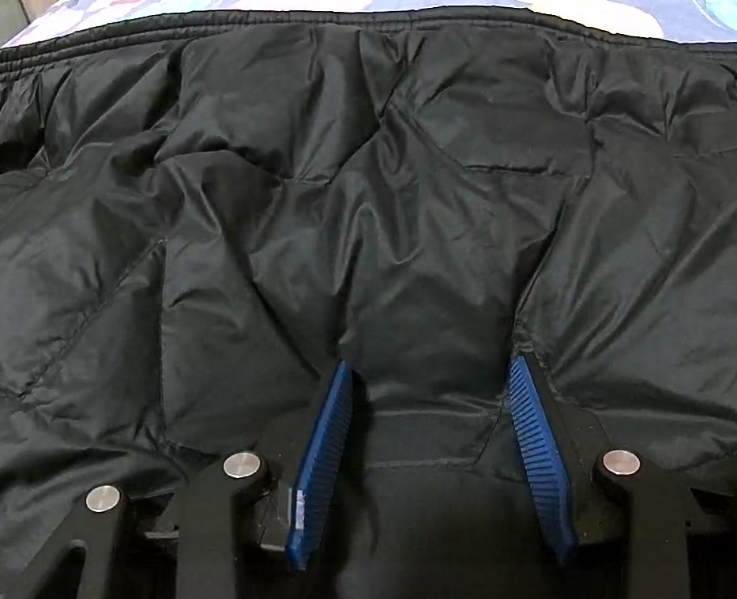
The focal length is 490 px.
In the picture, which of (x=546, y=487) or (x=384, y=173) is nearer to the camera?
(x=546, y=487)

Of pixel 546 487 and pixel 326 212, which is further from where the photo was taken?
pixel 326 212

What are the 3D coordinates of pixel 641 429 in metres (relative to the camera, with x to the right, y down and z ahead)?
(0.064, 0.033, 0.100)

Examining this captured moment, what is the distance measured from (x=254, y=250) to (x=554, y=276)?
82 millimetres

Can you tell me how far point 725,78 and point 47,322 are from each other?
0.855 feet

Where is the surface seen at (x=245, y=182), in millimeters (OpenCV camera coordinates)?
(-39, -35, 144)

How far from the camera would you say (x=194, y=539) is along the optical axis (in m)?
0.062

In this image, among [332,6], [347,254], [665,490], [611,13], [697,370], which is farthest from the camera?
[332,6]

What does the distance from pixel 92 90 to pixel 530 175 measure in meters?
0.185

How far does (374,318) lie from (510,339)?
0.113 ft

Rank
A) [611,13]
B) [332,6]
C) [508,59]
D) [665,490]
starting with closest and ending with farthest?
1. [665,490]
2. [508,59]
3. [611,13]
4. [332,6]

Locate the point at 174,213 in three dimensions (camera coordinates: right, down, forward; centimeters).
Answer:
(-6.3, -2.6, 14.5)

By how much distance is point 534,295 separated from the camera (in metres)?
0.118

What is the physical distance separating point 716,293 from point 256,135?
0.147 m

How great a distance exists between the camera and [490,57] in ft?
0.506

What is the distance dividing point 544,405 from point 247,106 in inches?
5.21

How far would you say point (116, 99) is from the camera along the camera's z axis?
17.7cm

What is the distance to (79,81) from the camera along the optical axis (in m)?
0.177

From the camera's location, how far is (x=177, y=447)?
0.115 meters

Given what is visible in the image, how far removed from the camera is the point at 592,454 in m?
0.076

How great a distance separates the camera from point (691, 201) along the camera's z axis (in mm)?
116

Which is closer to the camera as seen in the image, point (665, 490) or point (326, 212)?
point (665, 490)

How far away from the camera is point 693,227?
4.43 inches
